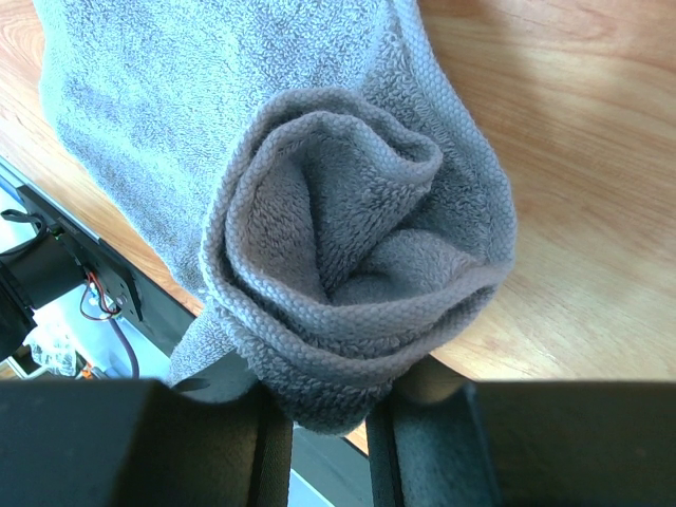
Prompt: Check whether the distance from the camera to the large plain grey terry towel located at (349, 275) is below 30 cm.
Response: yep

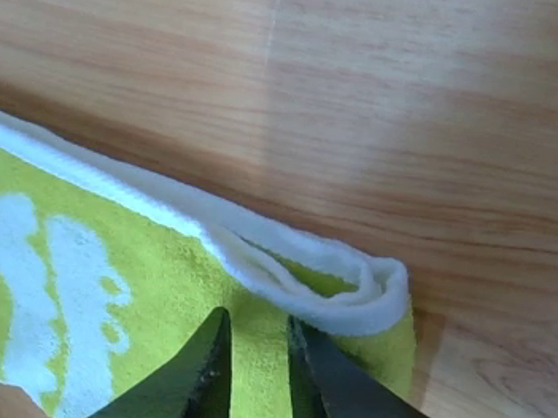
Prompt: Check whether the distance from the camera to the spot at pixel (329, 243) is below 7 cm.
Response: nope

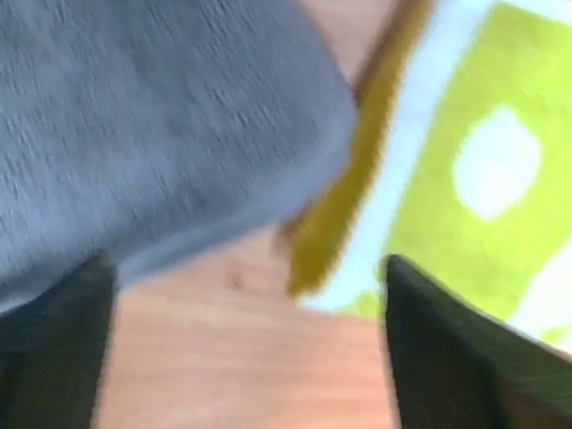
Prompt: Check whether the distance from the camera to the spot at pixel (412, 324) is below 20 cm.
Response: yep

